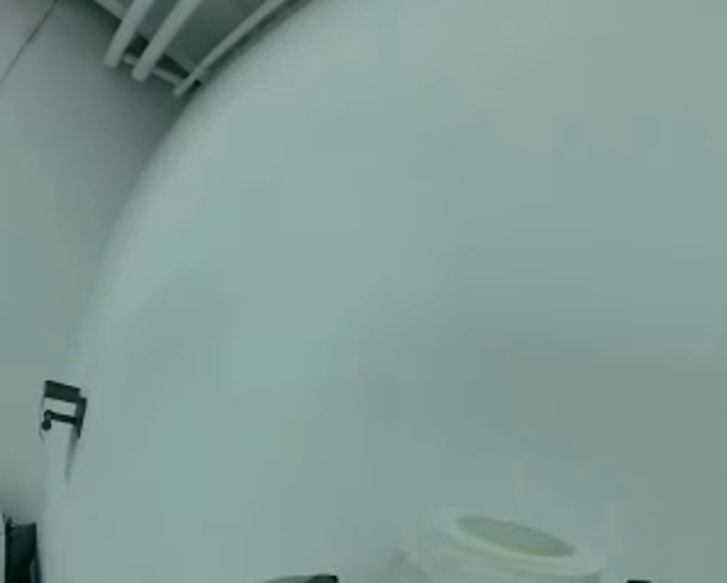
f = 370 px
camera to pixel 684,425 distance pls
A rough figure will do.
10 centimetres
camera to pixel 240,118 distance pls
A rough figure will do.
83 centimetres
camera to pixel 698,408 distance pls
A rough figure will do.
10 centimetres
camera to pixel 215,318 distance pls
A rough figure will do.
42 centimetres
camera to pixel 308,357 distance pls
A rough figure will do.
28 centimetres
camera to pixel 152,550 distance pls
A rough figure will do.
34 centimetres
